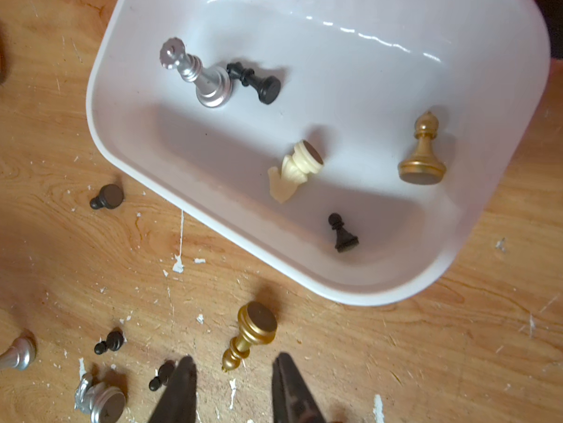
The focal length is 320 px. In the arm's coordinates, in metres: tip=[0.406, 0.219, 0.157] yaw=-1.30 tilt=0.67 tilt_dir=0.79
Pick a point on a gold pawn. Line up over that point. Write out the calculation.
Gold pawn: at (256, 319)
Spot straight below the gripper: (311, 290)
Error right in the picture ≈ -0.034 m
Error up in the picture ≈ -0.017 m
Picture right, in the arm's axes = (cos(yaw), sin(yaw)) = (cos(-1.30), sin(-1.30)) = (0.267, -0.964)
Picture up, in the arm's axes = (-sin(yaw), cos(yaw)) = (0.964, 0.267)
Move = error right * picture right + error up * picture up = -0.034 * (0.267, -0.964) + (-0.017) * (0.964, 0.267) = (-0.025, 0.028) m
Goal = tip + move = (0.406, 0.219) + (-0.025, 0.028) = (0.381, 0.247) m
Length of the move = sqrt((-0.025)^2 + 0.028^2) = 0.038 m
Lined up before the move (within 0.02 m)? 0.038 >= 0.02, so no
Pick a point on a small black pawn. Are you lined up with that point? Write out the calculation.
Small black pawn: at (346, 241)
Spot straight below the gripper: (311, 290)
Error right in the picture ≈ 0.026 m
Error up in the picture ≈ 0.033 m
Picture right, in the arm's axes = (cos(yaw), sin(yaw)) = (cos(-1.30), sin(-1.30)) = (0.267, -0.964)
Picture up, in the arm's axes = (-sin(yaw), cos(yaw)) = (0.964, 0.267)
Move = error right * picture right + error up * picture up = 0.026 * (0.267, -0.964) + 0.033 * (0.964, 0.267) = (0.039, -0.016) m
Goal = tip + move = (0.406, 0.219) + (0.039, -0.016) = (0.445, 0.203) m
Length of the move = sqrt(0.039^2 + (-0.016)^2) = 0.042 m
Lined up (within 0.02 m)? 0.042 >= 0.02, so no
